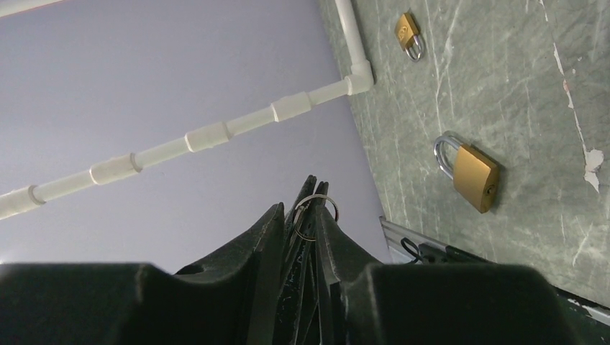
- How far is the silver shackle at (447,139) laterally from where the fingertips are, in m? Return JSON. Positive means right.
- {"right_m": 0.172}
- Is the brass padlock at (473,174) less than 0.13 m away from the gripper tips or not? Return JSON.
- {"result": false}
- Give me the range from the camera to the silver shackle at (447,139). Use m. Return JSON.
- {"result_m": 0.379}
